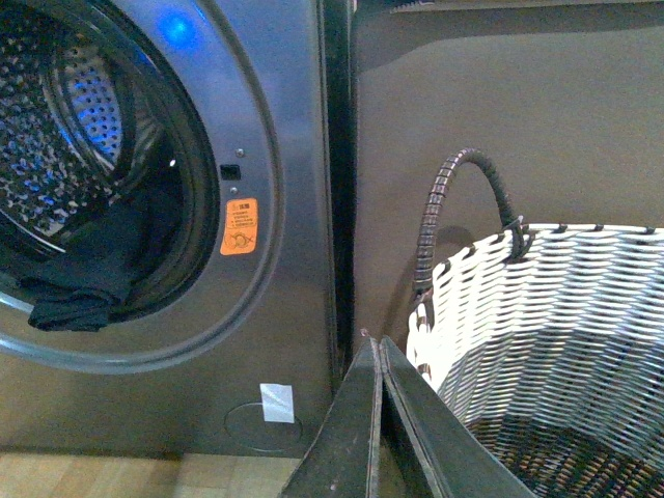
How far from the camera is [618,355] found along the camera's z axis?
444 millimetres

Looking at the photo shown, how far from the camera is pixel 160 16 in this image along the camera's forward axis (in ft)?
1.052

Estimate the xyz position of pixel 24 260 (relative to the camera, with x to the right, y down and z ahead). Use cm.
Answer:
(-38.8, 0.9, 51.5)

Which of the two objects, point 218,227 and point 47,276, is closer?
point 218,227

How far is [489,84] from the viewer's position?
13.70 inches

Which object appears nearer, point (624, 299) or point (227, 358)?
point (624, 299)

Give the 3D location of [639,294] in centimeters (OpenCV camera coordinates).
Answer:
(30.3, 4.0, 40.4)

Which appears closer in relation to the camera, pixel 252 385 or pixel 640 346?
pixel 640 346

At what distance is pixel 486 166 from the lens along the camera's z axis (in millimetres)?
312

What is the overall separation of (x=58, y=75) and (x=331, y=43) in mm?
392

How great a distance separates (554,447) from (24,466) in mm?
792

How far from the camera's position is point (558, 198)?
1.287 feet

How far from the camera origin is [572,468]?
519 mm

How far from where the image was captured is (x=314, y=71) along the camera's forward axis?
1.085 feet

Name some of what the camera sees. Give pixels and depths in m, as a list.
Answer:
- white woven basket (538, 341): 0.448 m

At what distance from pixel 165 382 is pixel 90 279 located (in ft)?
0.541

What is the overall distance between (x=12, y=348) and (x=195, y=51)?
46.7 centimetres

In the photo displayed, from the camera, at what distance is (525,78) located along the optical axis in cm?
34.3
